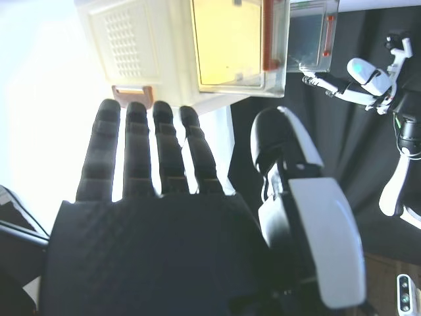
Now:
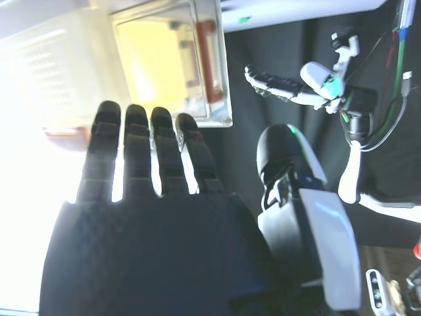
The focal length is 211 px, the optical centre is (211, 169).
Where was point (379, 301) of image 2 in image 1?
[407, 305]
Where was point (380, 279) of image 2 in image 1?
[410, 284]
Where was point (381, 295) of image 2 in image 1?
[410, 300]
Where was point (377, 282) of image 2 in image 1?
[407, 287]
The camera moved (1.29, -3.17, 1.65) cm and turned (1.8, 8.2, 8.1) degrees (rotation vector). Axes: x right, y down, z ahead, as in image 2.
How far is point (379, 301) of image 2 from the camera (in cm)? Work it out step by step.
In image 1: (407, 305)
Lens distortion: too large to triangulate
Estimated depth ≈ 31.0 cm
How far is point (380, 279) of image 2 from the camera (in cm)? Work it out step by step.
In image 1: (410, 284)
Lens distortion: too large to triangulate
Estimated depth ≈ 32.9 cm
